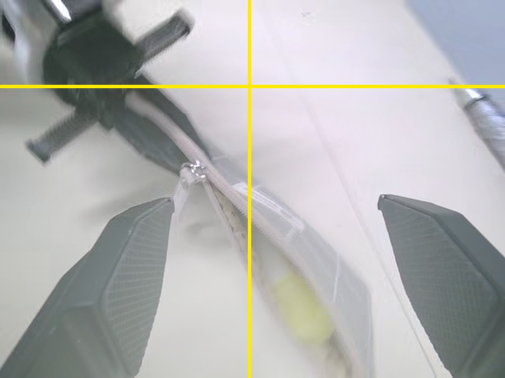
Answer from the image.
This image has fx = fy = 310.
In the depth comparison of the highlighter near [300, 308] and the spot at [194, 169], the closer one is the spot at [194, 169].
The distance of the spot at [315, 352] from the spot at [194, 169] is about 15.3 cm.
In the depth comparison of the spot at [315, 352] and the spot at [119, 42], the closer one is the spot at [119, 42].
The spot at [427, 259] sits 7.6 cm from the camera.
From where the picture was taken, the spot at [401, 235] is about 8.9 cm away.
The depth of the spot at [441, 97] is 51.5 cm.
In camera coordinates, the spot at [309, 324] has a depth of 19.5 cm.
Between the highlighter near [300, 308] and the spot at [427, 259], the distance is 13.7 cm.
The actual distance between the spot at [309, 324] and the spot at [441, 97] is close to 49.1 cm.
